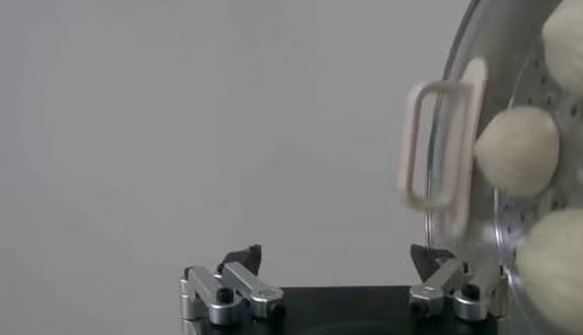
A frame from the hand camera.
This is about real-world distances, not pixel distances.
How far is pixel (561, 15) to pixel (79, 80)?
Approximately 640 mm.

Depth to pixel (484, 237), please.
I'd estimate 353 mm.

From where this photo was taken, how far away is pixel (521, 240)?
Roughly 321 mm from the viewpoint.

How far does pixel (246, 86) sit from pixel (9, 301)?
Roughly 554 mm.

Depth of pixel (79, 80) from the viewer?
The camera is 611 mm from pixel (79, 80).

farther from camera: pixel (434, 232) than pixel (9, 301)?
no

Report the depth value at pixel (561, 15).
225 mm.

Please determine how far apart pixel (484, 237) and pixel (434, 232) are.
approx 47 mm

